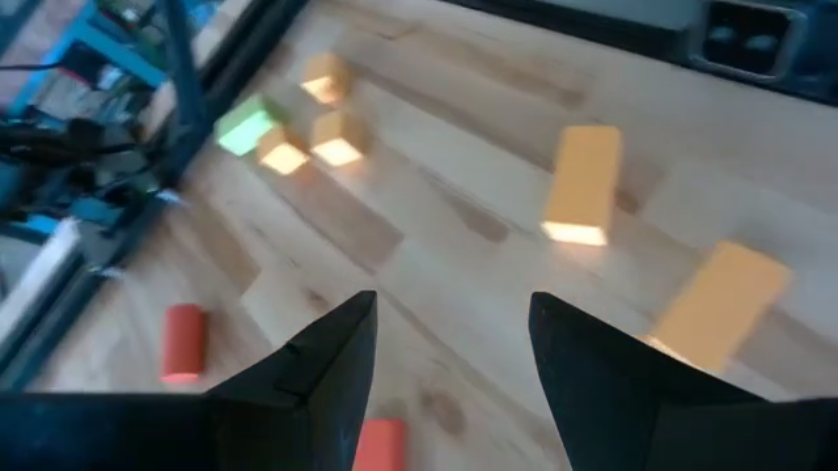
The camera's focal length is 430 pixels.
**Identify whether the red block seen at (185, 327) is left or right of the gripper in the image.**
left

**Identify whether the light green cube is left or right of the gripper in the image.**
left

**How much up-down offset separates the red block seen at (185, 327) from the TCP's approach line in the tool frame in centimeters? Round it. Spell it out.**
down fourteen centimetres

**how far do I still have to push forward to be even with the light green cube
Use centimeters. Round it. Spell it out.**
thirty-three centimetres

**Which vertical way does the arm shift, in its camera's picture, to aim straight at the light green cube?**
up

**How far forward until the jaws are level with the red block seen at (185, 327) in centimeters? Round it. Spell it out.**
twenty-two centimetres

